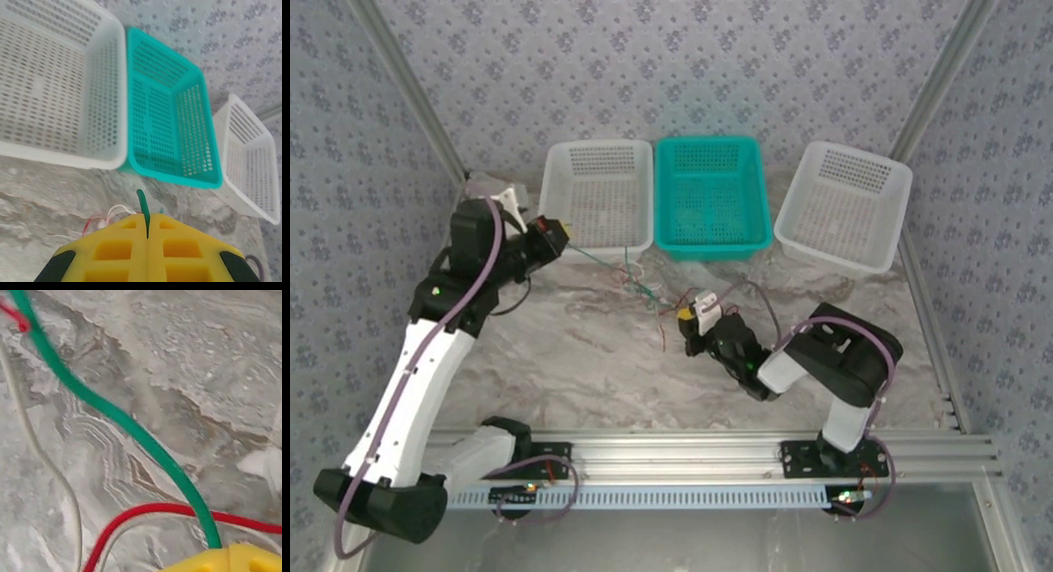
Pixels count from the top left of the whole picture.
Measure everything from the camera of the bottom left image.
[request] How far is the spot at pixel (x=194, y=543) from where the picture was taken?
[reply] 0.16 meters.
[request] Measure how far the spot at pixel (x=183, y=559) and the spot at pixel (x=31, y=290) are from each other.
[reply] 0.25 meters.
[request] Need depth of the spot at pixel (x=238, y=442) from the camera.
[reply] 0.19 meters.
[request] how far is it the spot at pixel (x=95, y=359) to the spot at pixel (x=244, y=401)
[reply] 0.09 meters.
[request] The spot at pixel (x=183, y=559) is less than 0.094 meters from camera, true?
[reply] No.
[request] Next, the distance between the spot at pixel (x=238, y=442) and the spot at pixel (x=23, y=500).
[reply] 0.09 meters.
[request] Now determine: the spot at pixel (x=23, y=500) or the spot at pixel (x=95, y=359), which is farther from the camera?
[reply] The spot at pixel (x=95, y=359).
